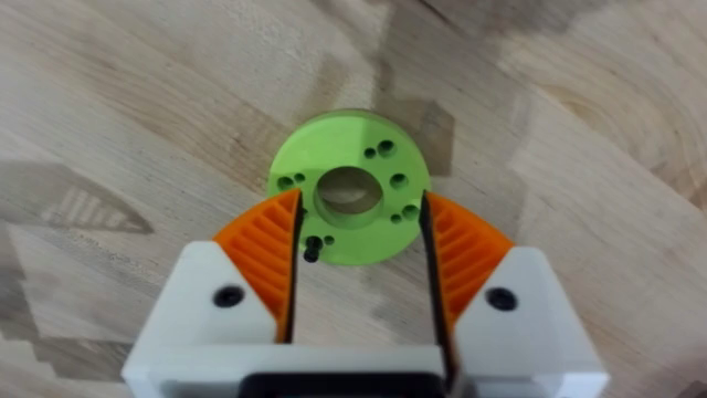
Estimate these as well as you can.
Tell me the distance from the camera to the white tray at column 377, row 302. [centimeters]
Not in the image
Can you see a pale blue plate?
Nope
Determine whether the point at column 387, row 30 or the point at column 349, row 184 is closer to the camera.
point at column 387, row 30
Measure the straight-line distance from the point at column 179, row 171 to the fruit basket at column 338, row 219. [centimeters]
Not visible
